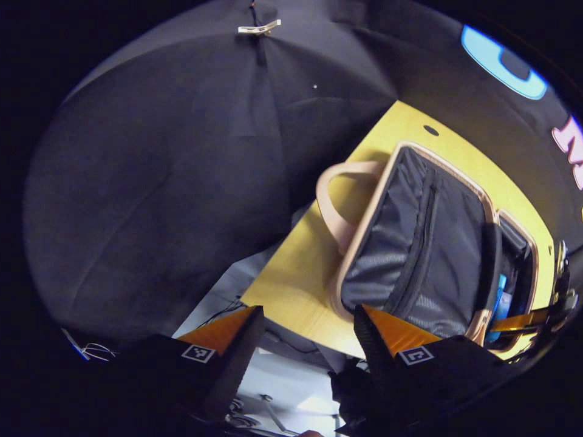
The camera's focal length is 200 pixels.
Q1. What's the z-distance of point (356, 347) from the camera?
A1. 7.8 in

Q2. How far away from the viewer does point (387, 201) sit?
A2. 8.5 in

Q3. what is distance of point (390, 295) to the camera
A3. 6.9 in

